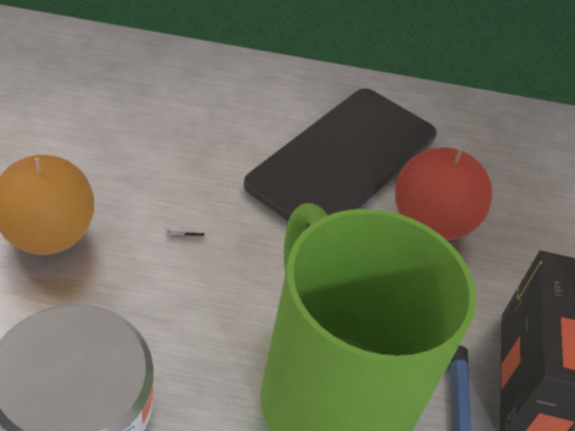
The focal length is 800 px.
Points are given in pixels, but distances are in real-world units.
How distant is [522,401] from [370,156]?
0.21 metres

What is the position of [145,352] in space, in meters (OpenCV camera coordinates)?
(-0.074, 0.071, 0.410)

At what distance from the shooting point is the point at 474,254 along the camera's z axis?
53.2 cm

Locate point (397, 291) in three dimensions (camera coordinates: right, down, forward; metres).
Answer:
(0.057, 0.040, 0.425)

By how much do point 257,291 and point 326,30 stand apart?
5.961 feet

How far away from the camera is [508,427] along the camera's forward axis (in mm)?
435

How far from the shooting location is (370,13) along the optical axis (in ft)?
7.52

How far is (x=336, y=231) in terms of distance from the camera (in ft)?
1.29

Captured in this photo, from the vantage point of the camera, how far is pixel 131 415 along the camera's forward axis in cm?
38.7

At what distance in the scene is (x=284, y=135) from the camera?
585 millimetres

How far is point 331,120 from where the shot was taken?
0.59 m

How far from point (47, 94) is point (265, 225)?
19.8 cm

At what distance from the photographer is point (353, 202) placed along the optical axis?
53.7 cm

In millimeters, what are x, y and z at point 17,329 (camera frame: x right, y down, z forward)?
(-141, 60, 407)

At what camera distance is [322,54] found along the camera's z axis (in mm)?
2138
